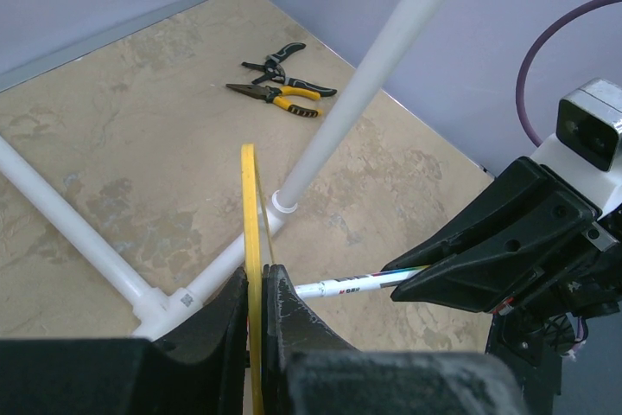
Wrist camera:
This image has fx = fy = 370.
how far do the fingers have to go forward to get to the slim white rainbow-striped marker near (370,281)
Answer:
44 millimetres
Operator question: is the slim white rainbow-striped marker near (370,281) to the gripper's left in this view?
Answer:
No
